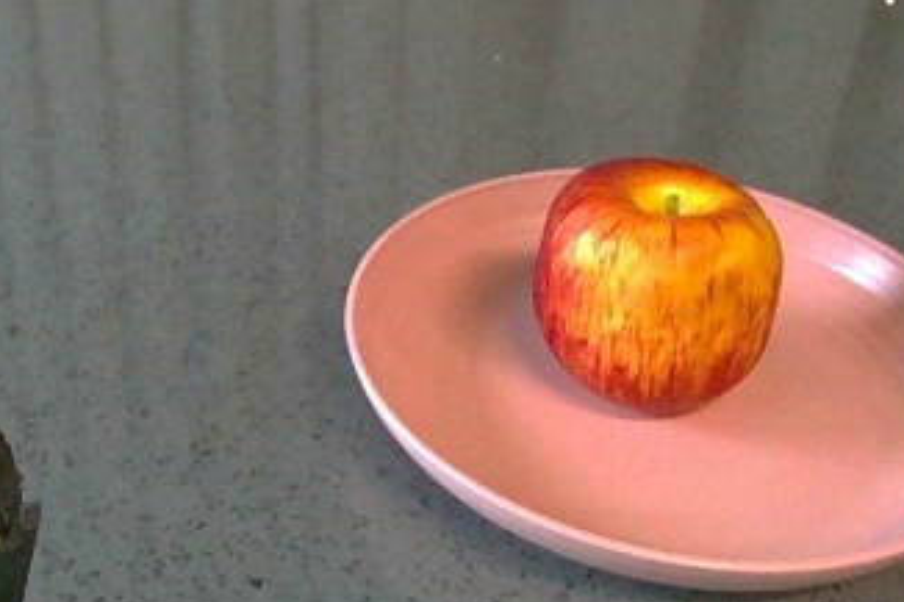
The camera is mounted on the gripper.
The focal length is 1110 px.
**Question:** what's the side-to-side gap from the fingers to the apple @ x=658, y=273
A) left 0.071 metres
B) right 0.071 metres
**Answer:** B) right 0.071 metres

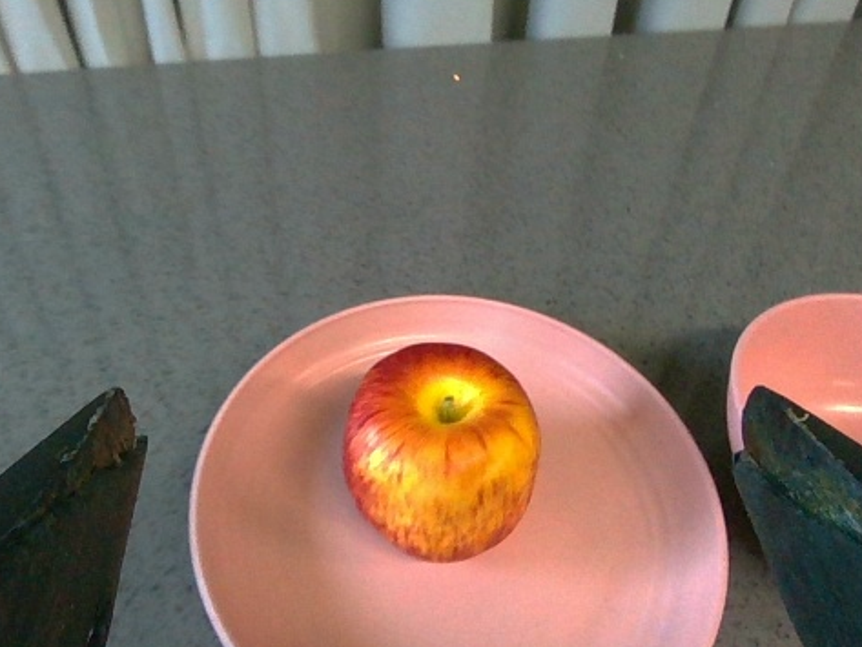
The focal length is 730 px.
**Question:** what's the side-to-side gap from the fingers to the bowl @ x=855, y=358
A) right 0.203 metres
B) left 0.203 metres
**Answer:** A) right 0.203 metres

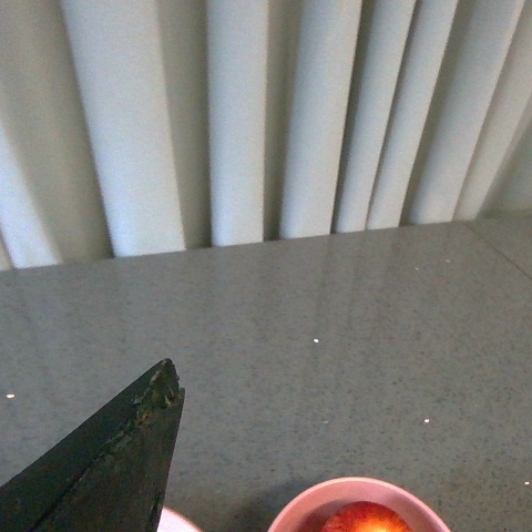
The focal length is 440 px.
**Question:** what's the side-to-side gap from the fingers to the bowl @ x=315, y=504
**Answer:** left 0.010 metres

